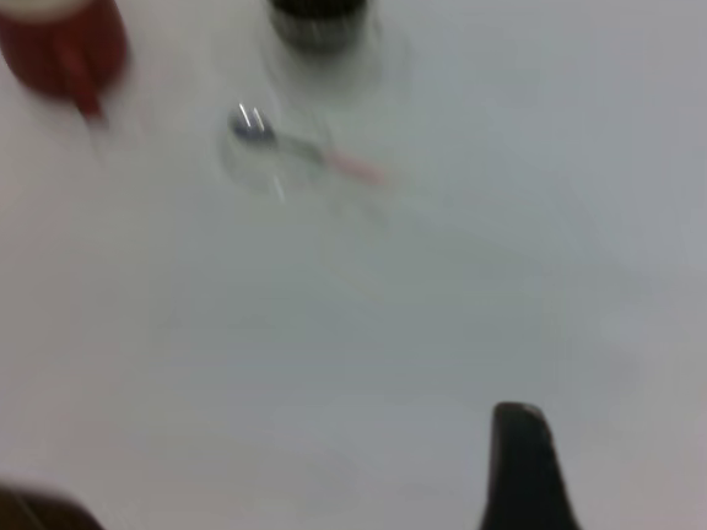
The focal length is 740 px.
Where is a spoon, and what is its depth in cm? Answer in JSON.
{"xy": [249, 124], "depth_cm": 59.4}
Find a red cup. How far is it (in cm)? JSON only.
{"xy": [55, 14], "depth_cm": 51.9}
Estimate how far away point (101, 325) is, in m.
0.506
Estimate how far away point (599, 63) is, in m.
0.652
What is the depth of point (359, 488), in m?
0.462
